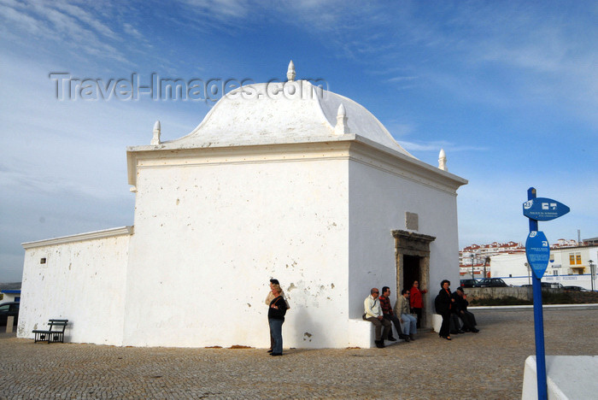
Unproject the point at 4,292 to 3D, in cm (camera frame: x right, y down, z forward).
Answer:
(-1747, 550, 2905)

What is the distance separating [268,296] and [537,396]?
514 cm

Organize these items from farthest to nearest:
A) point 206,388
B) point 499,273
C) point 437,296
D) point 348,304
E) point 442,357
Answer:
point 499,273, point 437,296, point 348,304, point 442,357, point 206,388

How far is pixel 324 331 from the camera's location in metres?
9.70

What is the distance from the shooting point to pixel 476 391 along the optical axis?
5691 mm

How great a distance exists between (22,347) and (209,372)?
6926mm

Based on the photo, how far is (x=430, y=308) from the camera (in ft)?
39.5

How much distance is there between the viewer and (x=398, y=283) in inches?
434

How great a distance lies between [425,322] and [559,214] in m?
7.82

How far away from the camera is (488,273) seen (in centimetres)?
7025

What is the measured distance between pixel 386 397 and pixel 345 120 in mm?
6390

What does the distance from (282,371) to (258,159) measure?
4.88 metres

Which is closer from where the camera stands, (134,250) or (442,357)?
(442,357)

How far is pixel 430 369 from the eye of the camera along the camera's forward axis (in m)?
7.04

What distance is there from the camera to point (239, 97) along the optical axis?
1288 cm

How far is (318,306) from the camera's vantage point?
32.1ft

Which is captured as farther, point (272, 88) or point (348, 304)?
point (272, 88)

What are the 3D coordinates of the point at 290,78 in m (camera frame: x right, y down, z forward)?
(-0.22, -3.25, 13.06)

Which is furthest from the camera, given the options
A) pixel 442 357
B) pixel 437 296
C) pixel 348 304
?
pixel 437 296

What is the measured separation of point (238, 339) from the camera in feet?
32.8

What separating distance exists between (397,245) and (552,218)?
249 inches

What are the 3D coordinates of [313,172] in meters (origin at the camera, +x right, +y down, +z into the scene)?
(0.30, -0.58, 10.31)

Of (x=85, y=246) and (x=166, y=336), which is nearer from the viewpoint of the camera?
(x=166, y=336)
